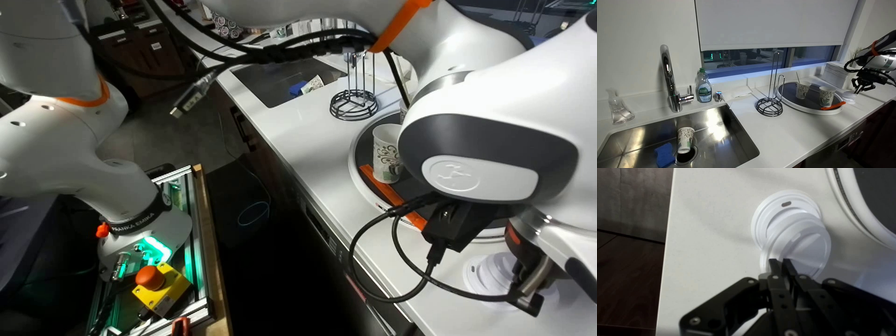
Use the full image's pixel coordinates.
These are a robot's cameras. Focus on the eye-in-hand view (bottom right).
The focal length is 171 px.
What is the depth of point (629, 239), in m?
1.000
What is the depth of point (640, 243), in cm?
99.5
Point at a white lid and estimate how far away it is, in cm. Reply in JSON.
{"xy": [808, 249], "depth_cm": 17.2}
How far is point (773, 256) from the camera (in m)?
0.170
